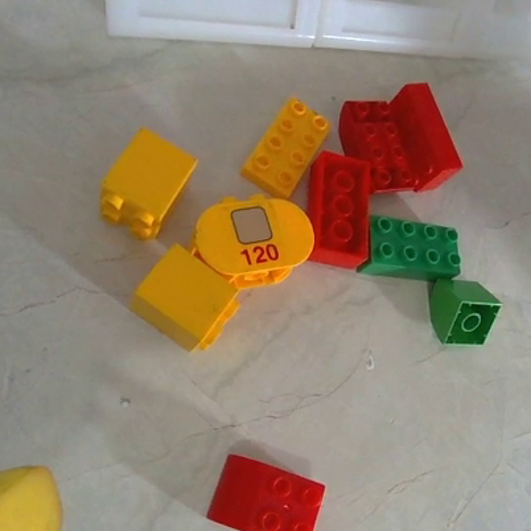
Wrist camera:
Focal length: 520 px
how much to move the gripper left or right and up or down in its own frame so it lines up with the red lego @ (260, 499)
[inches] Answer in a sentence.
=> The sideways and vertical offset from the gripper's axis to the red lego @ (260, 499) is 1.0 in to the left and 4.7 in down.
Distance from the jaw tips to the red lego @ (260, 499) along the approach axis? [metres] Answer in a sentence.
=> In the gripper's forward direction, the gap from the tips to the red lego @ (260, 499) measures 0.110 m.
